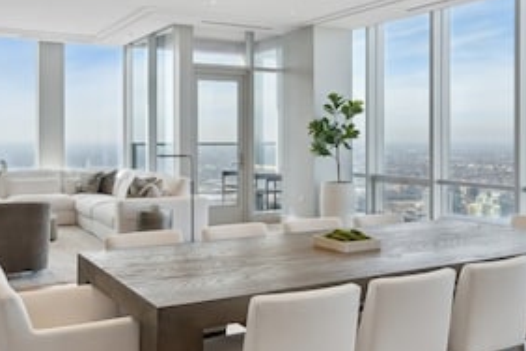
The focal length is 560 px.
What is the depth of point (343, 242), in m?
2.965
